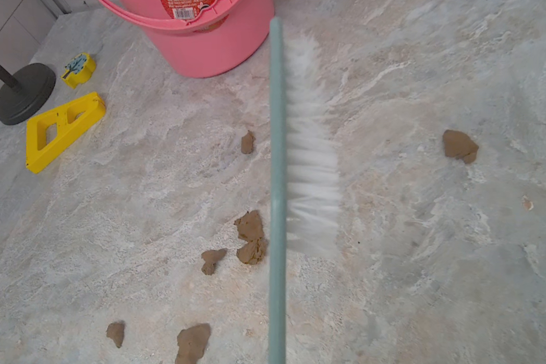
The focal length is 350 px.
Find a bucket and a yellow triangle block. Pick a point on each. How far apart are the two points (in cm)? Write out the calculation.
Bucket: at (219, 45), depth ≈ 41.0 cm
Yellow triangle block: at (34, 153), depth ≈ 50.1 cm
Offset across the image ≈ 29.4 cm
Depth offset = 50.1 - 41.0 = 9.1 cm
Straight-line distance = √(offset across the image² + depth offset²) = √(29.4² + 9.1²) = 30.8 cm
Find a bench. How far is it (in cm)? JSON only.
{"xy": [544, 279], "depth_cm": 25.0}
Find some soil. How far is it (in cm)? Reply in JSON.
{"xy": [191, 349], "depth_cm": 30.4}
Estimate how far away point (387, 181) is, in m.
0.321
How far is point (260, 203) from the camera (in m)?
0.357
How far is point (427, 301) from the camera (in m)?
0.269
